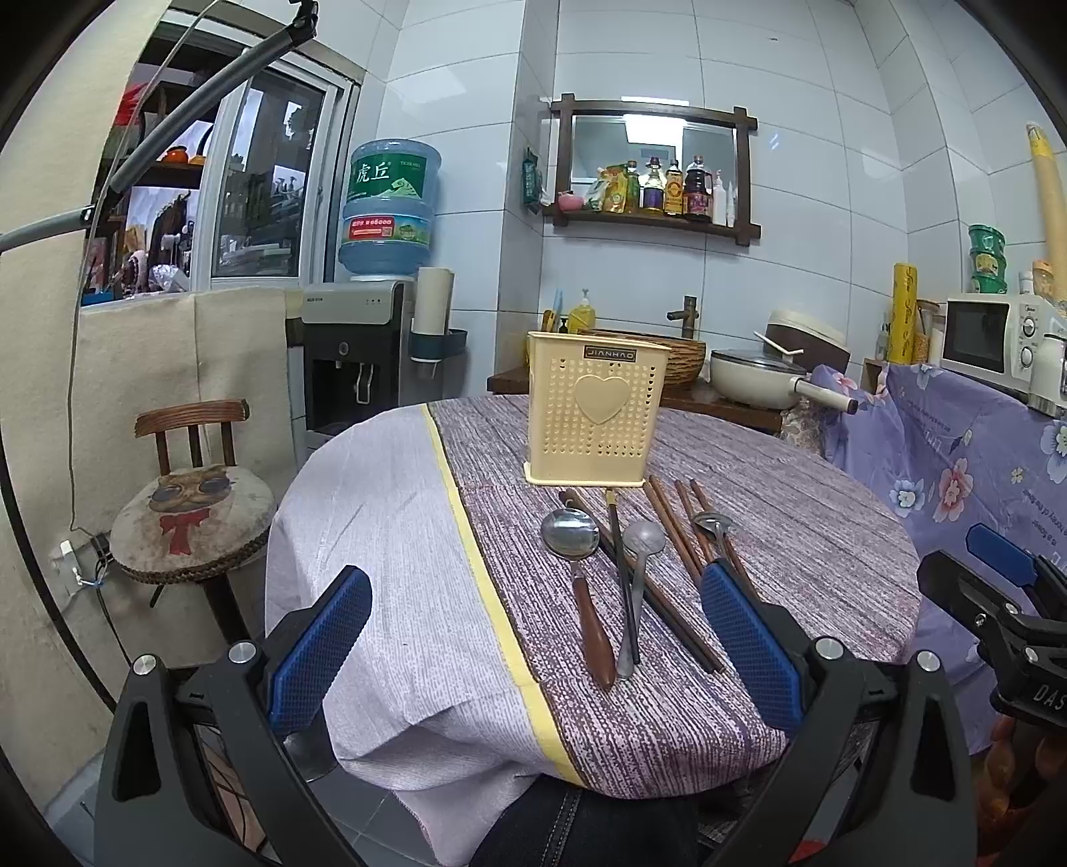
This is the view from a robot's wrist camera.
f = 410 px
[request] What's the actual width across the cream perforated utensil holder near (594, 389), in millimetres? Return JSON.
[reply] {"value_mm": 131}
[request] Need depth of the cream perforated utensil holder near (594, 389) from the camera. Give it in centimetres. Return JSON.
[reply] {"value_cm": 39.4}
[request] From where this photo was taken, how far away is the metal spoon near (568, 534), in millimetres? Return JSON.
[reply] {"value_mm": 301}
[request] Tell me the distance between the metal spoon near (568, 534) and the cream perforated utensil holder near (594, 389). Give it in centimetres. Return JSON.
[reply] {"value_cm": 15.7}
